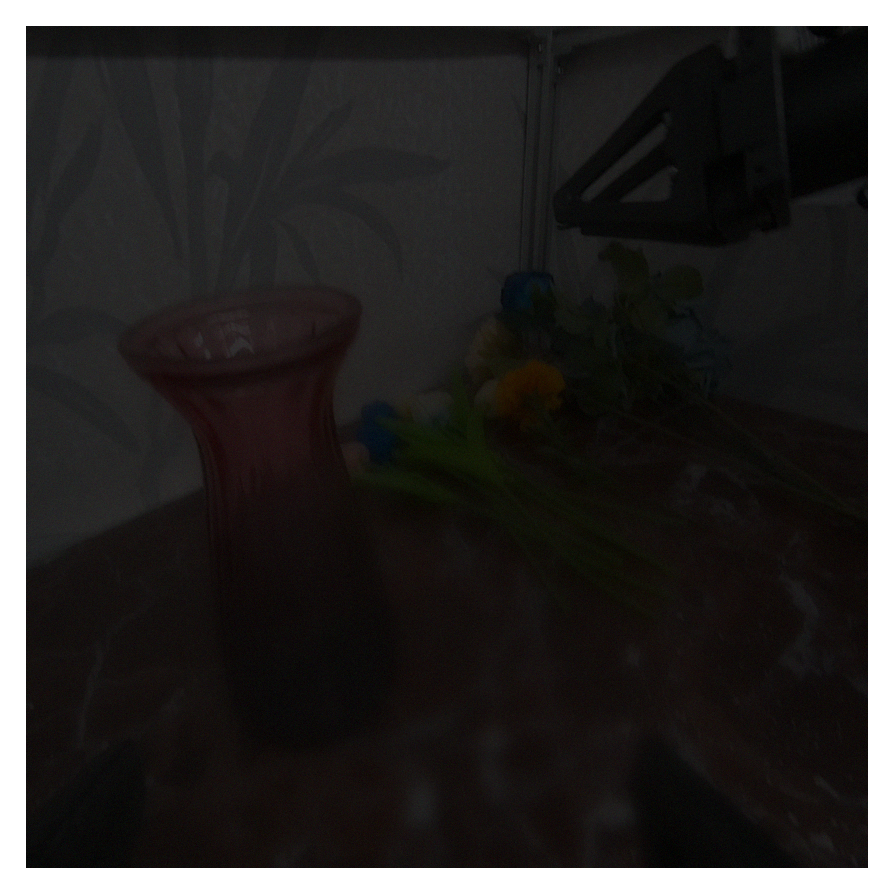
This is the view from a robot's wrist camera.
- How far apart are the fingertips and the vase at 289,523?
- about 156 mm
